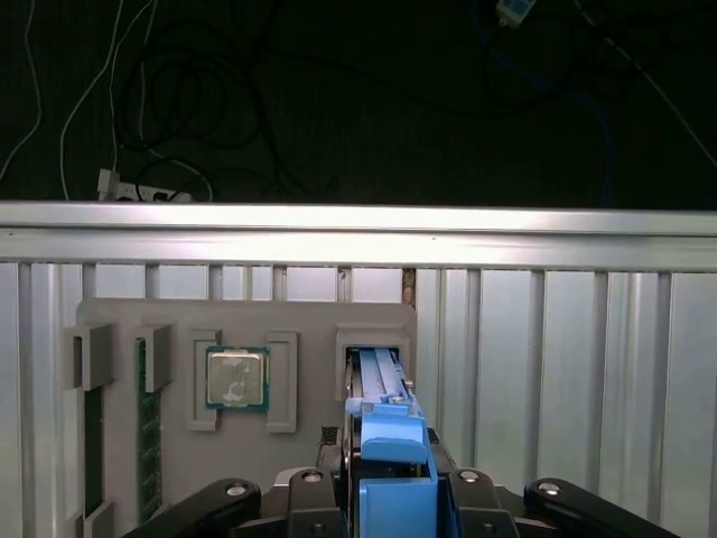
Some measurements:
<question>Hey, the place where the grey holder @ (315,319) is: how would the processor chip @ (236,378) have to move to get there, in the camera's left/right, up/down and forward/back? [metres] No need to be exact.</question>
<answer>Right by 0.04 meters, then up by 0.03 meters, then forward by 0.01 meters</answer>
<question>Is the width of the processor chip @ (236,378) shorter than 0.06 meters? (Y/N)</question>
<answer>Y</answer>
